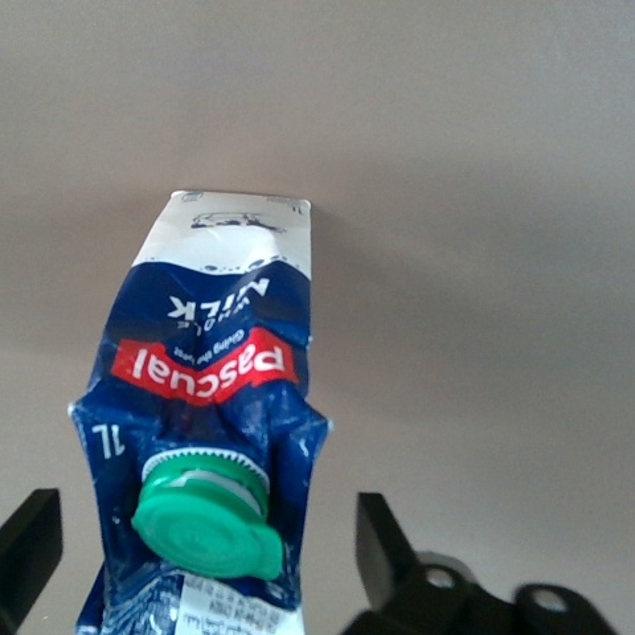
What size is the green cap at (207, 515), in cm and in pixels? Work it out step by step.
True size ≈ 2.9 cm
Opposite edges: (135, 513), (265, 517)
Size in the image = √((265 − 135)² + (517 − 513)²) = 130 px
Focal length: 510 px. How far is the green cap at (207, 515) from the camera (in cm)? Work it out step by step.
Depth = focal length × true size / size in the image = 510 × 2.9 / 130 = 11.4 cm
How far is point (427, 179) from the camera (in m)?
0.263
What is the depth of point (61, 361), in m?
0.331
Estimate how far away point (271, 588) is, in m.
0.125
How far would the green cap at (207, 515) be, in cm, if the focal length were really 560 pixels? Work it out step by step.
Depth = focal length × true size / size in the image = 560 × 2.9 / 130 = 12.5 cm
